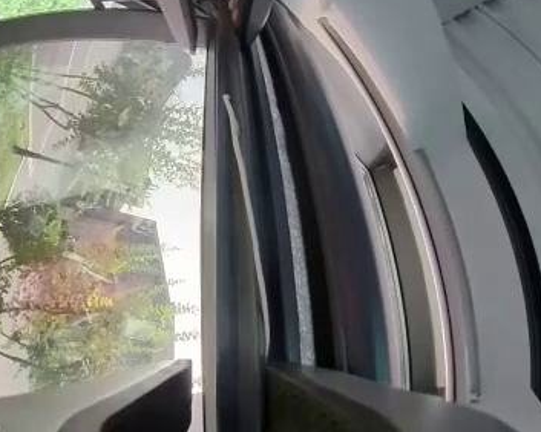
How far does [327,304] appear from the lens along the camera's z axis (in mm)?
125

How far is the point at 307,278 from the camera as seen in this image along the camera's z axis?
12.8 centimetres

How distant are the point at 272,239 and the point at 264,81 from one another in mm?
131

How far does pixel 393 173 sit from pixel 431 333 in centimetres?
54.3

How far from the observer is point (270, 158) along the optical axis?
0.153 m

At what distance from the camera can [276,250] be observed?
131 millimetres

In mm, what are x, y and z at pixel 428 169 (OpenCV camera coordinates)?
(528, -164, 735)

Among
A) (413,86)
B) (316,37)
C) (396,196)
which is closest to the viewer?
(316,37)

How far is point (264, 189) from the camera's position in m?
0.144

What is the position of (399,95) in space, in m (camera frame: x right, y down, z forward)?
(0.333, -0.308, 0.556)

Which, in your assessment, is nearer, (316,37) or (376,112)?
(376,112)

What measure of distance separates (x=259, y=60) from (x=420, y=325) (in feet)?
2.570

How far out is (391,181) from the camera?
83.1cm

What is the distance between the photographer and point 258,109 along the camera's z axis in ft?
0.552

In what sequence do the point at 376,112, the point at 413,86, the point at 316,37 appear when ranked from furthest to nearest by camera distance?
1. the point at 413,86
2. the point at 316,37
3. the point at 376,112

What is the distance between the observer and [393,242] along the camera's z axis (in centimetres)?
76.6

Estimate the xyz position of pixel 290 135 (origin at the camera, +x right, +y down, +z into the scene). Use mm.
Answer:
(15, -56, 164)

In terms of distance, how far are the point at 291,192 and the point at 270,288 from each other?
0.060 meters

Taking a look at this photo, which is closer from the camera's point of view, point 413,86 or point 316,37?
point 316,37

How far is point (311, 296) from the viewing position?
0.125 m

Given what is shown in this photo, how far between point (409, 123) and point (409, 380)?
2.466ft

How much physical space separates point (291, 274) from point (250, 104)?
126 mm
